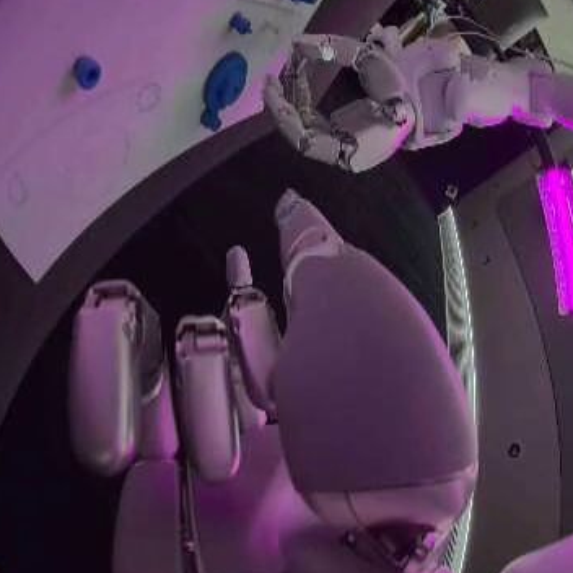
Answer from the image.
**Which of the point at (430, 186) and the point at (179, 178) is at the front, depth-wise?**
the point at (179, 178)

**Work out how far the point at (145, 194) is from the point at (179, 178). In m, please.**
0.067 metres

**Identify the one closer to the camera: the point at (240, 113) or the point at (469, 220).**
the point at (240, 113)

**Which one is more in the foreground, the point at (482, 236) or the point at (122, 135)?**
the point at (122, 135)

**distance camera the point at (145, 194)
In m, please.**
0.241 metres

